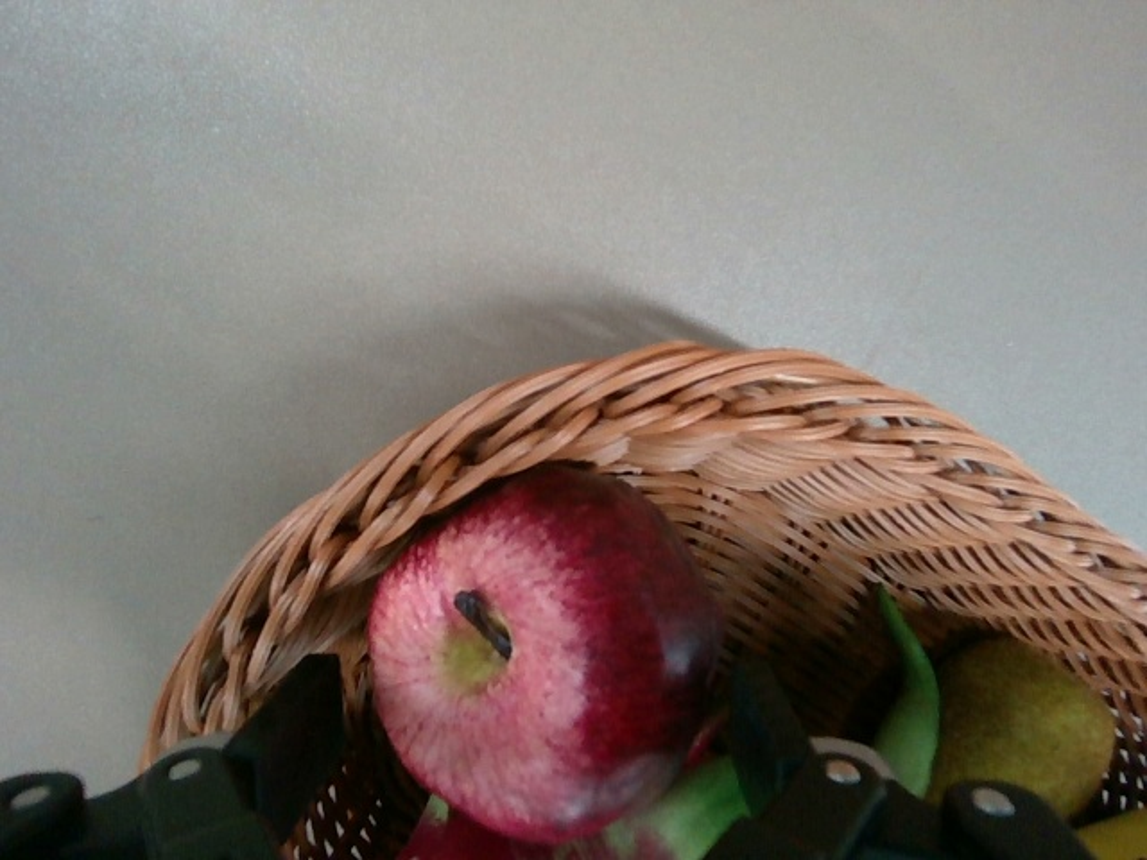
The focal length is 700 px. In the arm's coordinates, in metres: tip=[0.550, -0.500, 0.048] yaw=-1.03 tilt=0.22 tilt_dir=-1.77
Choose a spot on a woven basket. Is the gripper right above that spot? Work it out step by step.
Woven basket: pixel (592, 404)
Spot straight below the gripper: (535, 700)
Error right in the image ~ 0.012 m
Error up in the image ~ 0.073 m
Image right, in the arm's axes = (cos(yaw), sin(yaw)) = (cos(-1.03), sin(-1.03)) = (0.515, -0.857)
Image up, in the arm's axes = (-sin(yaw), cos(yaw)) = (0.857, 0.515)
Move = error right * image right + error up * image up = 0.012 * (0.515, -0.857) + 0.073 * (0.857, 0.515) = (0.069, 0.027) m
New position = tip + move = (0.550, -0.500) + (0.069, 0.027) = (0.619, -0.473) m
Length of the move = sqrt(0.069**2 + 0.027**2) = 0.074 m
Lined up (within 0.02 m)? 0.074 >= 0.02, so no
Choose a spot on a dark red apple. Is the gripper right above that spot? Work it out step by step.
Dark red apple: pixel (538, 654)
Spot straight below the gripper: (535, 700)
Error right in the image ~ -0.002 m
Error up in the image ~ 0.033 m
Image right, in the arm's axes = (cos(yaw), sin(yaw)) = (cos(-1.03), sin(-1.03)) = (0.515, -0.857)
Image up, in the arm's axes = (-sin(yaw), cos(yaw)) = (0.857, 0.515)
Move = error right * image right + error up * image up = -0.002 * (0.515, -0.857) + 0.033 * (0.857, 0.515) = (0.027, 0.019) m
New position = tip + move = (0.550, -0.500) + (0.027, 0.019) = (0.577, -0.481) m
Length of the move = sqrt(0.027**2 + 0.019**2) = 0.033 m
Lined up (within 0.02 m)? 0.033 >= 0.02, so no
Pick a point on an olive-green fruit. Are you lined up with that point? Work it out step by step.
Olive-green fruit: pixel (1022, 717)
Spot straight below the gripper: (535, 700)
Error right in the image ~ 0.138 m
Error up in the image ~ -0.027 m
Image right, in the arm's axes = (cos(yaw), sin(yaw)) = (cos(-1.03), sin(-1.03)) = (0.515, -0.857)
Image up, in the arm's axes = (-sin(yaw), cos(yaw)) = (0.857, 0.515)
Move = error right * image right + error up * image up = 0.138 * (0.515, -0.857) + (-0.027) * (0.857, 0.515) = (0.048, -0.132) m
New position = tip + move = (0.550, -0.500) + (0.048, -0.132) = (0.598, -0.632) m
Length of the move = sqrt(0.048**2 + (-0.132)**2) = 0.140 m
Lined up (within 0.02 m)? 0.140 >= 0.02, so no
